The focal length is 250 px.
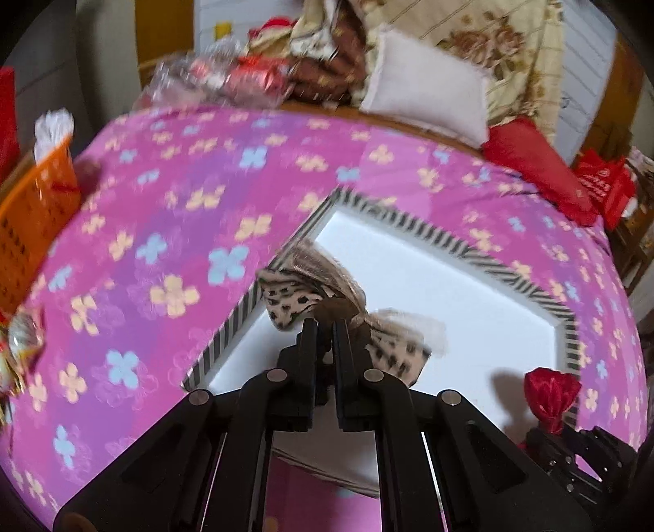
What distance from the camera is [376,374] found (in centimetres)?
7.8

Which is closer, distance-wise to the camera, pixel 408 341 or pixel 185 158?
pixel 408 341

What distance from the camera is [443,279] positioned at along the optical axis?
0.23m

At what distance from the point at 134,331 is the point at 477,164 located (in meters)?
0.60

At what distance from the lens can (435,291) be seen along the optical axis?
0.23 m

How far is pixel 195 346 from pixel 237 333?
0.04 meters

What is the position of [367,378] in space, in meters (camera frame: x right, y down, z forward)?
(0.014, 0.036, 0.076)

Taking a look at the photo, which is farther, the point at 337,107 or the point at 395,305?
the point at 337,107

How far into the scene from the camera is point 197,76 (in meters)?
0.51

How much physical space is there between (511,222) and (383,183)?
231 millimetres

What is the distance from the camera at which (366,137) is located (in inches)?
16.15

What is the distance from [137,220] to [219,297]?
0.17 m

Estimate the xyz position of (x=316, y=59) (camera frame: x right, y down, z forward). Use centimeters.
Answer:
(-2.0, -57.4, 52.0)

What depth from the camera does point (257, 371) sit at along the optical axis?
168 mm

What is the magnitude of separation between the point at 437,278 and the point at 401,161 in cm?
22.3

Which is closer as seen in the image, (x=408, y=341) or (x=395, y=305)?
(x=408, y=341)

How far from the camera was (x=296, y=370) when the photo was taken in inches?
3.20

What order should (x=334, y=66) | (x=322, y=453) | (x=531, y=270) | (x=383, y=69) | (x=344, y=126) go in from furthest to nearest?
(x=383, y=69), (x=334, y=66), (x=344, y=126), (x=531, y=270), (x=322, y=453)

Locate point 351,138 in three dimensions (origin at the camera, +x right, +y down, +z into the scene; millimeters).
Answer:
(50, -229, 403)

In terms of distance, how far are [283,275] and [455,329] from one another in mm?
161

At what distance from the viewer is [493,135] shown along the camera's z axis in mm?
562

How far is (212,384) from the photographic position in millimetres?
156

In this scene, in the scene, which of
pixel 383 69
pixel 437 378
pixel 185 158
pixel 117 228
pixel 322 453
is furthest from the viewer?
pixel 383 69
